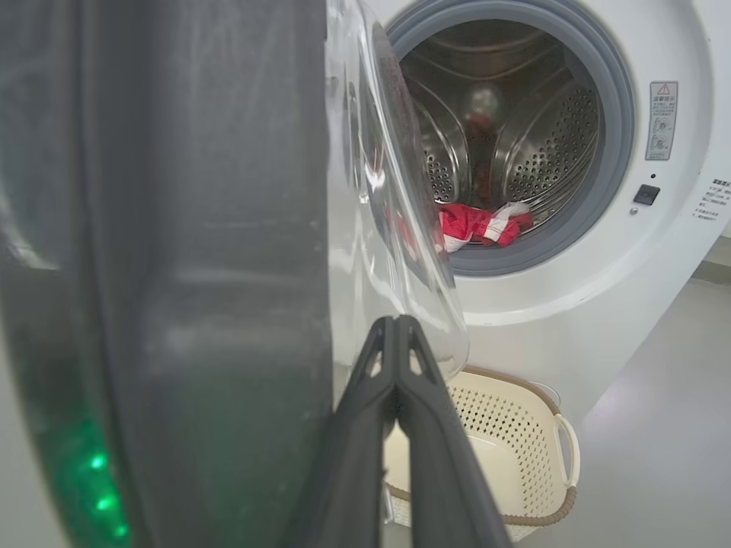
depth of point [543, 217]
507 mm.
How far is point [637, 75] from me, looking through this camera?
338 mm.
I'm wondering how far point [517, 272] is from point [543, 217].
87 mm.
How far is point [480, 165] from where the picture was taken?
805 mm.
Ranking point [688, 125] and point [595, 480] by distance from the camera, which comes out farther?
Point [595, 480].
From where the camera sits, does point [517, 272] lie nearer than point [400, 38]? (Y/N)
N.
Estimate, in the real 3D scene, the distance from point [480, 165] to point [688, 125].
473 mm.
